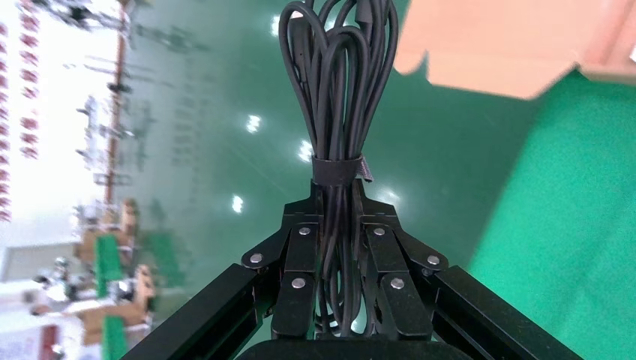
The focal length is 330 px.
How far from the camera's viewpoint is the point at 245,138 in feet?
3.206

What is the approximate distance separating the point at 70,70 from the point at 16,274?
2.826 m

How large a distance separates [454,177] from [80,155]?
217.46 inches

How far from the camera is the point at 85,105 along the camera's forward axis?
4.487 meters

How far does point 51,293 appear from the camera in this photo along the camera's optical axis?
4285 millimetres

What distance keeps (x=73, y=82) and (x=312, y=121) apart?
549.9cm

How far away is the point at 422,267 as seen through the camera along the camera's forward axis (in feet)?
0.348

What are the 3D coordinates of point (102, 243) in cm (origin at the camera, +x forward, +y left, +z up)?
(401.4, 268.1, -73.8)

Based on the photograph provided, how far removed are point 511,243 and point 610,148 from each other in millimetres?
147

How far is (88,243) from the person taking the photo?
14.411 ft

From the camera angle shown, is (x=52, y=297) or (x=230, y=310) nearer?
(x=230, y=310)

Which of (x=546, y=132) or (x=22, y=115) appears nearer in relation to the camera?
(x=546, y=132)

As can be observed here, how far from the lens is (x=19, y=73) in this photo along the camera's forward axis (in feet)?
13.330

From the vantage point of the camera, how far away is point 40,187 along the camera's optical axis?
4.510 m

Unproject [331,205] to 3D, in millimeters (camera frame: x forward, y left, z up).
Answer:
(148, -6, -10)

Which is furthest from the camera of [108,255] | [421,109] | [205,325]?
[108,255]

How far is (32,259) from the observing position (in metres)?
4.564

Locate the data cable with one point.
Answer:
[338, 89]
